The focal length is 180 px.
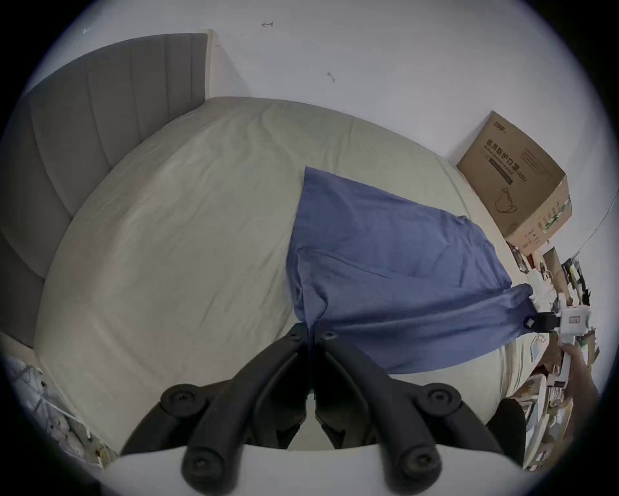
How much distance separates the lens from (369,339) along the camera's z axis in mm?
190

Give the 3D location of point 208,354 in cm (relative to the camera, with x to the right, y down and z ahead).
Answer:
(-10.5, 10.9, 15.1)

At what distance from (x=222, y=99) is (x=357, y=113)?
657 mm

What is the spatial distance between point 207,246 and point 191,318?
94mm

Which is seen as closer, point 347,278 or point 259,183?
point 347,278

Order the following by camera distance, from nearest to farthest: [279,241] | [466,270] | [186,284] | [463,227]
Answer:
[186,284] < [279,241] < [466,270] < [463,227]

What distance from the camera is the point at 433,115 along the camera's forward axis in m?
0.657

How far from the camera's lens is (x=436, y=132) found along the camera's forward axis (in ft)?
2.414

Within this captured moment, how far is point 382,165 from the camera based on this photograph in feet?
1.492

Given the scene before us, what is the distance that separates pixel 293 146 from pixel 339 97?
57.7 centimetres

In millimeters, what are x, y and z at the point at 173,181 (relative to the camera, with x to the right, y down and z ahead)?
(-251, -123, 262)

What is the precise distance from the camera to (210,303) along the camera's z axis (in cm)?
18.1

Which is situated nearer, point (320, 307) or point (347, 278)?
point (320, 307)

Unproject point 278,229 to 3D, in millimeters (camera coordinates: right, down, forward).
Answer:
(-44, -27, 254)

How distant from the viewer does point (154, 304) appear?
0.158m

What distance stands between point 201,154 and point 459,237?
62.0 centimetres

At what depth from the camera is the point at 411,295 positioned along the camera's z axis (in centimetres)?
22.8

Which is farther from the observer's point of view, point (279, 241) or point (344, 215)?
point (344, 215)

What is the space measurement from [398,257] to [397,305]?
91 mm

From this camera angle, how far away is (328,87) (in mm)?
636

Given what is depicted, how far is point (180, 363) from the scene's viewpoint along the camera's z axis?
0.445ft

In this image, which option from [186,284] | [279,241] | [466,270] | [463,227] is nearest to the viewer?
[186,284]

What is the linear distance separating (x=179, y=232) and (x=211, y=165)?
168 millimetres
